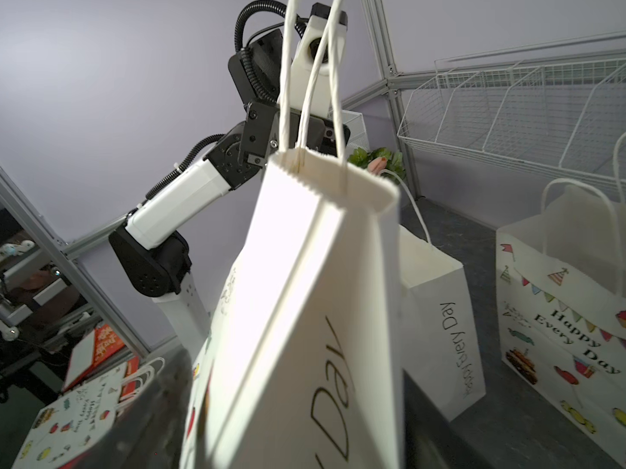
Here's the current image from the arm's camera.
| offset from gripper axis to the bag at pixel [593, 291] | Right by 32.9 centimetres, down by 12.4 centimetres. |
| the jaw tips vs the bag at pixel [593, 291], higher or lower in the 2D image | Lower. |
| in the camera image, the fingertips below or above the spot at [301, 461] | Above. |
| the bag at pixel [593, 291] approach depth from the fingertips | 17.4 centimetres. |
